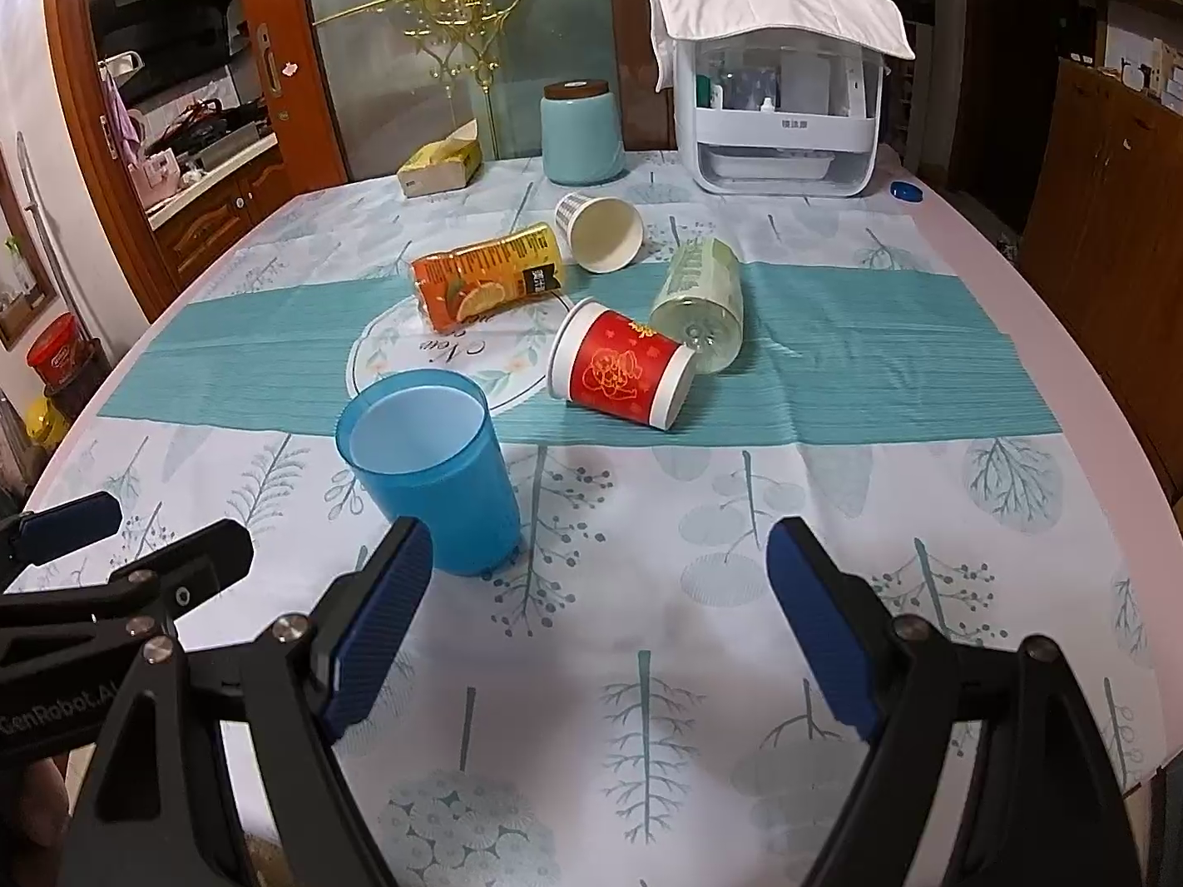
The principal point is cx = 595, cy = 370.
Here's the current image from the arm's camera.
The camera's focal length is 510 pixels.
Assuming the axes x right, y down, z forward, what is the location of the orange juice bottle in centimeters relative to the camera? (-11.0, -7.8, 39.1)
